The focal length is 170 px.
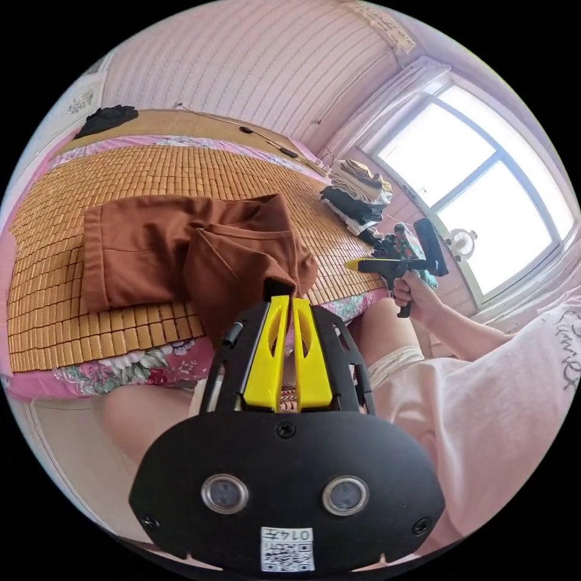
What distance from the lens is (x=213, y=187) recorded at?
1.622 ft

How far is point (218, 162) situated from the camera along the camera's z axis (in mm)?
578

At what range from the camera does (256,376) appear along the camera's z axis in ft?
0.224

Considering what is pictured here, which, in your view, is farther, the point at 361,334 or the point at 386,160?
the point at 386,160

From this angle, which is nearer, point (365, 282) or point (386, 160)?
point (365, 282)

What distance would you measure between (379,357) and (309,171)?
132.9 cm

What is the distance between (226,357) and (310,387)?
4.1 centimetres

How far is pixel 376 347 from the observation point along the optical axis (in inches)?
19.32

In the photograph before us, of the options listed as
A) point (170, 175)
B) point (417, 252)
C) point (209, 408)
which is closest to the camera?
point (209, 408)

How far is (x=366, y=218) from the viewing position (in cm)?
84.4

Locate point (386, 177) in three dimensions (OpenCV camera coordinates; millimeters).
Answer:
(1051, -1313, 1429)

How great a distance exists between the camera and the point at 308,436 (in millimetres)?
44

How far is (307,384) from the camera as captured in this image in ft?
0.216

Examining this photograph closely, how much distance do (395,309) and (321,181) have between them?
1.067 meters

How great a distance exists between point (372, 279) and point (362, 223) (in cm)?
33.0

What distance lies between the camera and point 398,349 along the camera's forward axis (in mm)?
434

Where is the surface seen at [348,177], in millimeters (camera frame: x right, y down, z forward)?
(296, -620, 727)

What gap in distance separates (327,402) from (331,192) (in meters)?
1.012

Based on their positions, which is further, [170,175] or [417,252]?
[417,252]

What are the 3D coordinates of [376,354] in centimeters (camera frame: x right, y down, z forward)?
(26.3, 17.8, 46.8)

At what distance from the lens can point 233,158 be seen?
65.5 centimetres

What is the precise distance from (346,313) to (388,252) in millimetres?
471

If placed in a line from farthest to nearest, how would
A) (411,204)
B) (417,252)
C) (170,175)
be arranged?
(411,204) → (417,252) → (170,175)
